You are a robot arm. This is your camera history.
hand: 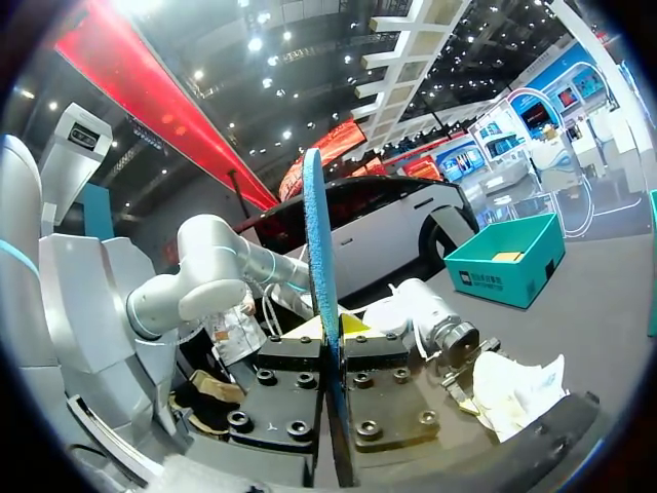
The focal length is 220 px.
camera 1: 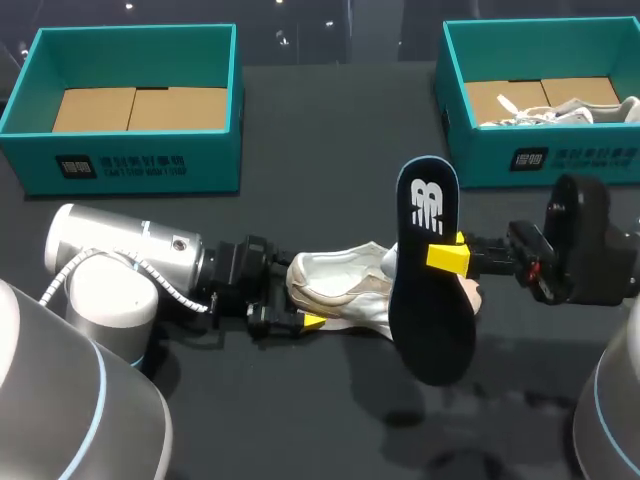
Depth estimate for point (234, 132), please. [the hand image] 5.45 m
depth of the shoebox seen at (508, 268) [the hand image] 0.40 m
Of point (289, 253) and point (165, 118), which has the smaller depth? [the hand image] point (289, 253)
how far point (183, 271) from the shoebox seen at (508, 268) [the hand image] 0.71 m
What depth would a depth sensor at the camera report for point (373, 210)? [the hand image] 2.74 m
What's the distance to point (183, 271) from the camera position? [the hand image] 0.32 m
